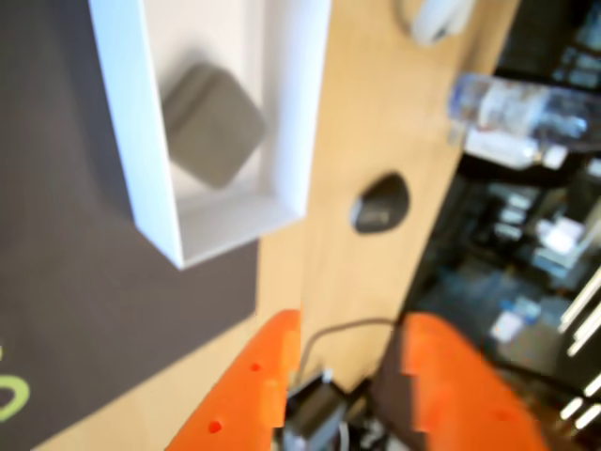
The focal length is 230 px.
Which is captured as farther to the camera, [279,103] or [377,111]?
[377,111]

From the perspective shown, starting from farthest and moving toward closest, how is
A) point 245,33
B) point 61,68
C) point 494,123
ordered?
point 494,123 → point 245,33 → point 61,68

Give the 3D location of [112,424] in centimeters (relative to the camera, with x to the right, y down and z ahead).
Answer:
(-22.5, 24.6, 28.2)

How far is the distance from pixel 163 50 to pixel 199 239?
0.476ft

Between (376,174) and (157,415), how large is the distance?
1.531 ft

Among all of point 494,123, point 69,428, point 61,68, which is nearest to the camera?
point 61,68

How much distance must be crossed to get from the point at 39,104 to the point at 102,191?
66mm

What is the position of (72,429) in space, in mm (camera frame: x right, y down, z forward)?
(-251, 232, 254)

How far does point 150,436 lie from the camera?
0.324 m

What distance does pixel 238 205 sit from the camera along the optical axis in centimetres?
22.8

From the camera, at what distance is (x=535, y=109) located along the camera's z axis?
324mm

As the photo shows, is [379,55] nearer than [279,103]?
No

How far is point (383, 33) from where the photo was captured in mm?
271

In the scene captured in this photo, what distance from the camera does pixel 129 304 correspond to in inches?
9.23

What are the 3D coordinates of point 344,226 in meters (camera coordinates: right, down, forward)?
(0.080, 0.003, 0.368)

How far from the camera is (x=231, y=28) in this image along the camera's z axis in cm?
19.0

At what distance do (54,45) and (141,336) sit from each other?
10.43 inches

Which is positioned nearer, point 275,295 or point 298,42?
point 298,42

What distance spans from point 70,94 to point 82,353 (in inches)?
9.31

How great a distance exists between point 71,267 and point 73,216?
46mm

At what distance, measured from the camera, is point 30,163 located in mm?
159

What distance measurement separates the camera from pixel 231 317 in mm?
313

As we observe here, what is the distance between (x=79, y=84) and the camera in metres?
0.157
